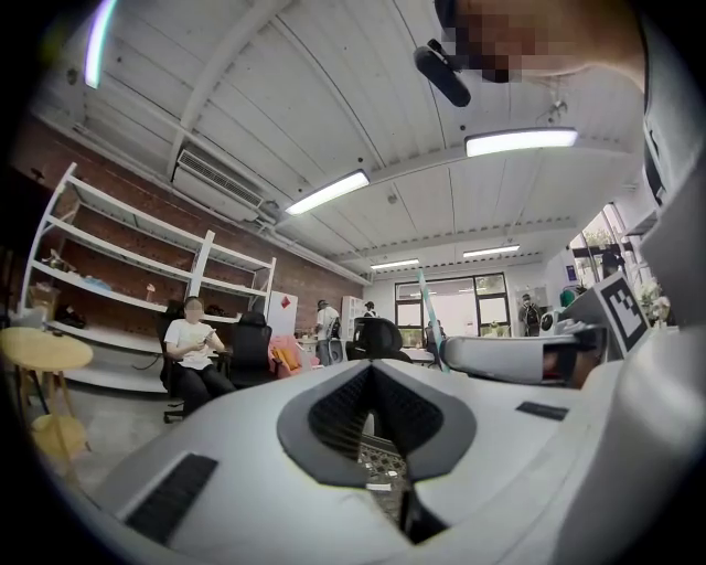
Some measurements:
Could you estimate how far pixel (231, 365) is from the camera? 4.5 feet
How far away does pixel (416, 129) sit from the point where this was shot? 3.8 feet
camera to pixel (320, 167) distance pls 5.3 feet
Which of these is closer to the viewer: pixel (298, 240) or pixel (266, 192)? pixel (266, 192)
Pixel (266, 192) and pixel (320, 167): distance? 3.0 feet
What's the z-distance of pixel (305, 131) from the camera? 3.9 feet
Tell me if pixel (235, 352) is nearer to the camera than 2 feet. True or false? false
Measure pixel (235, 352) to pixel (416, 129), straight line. 9.2 feet
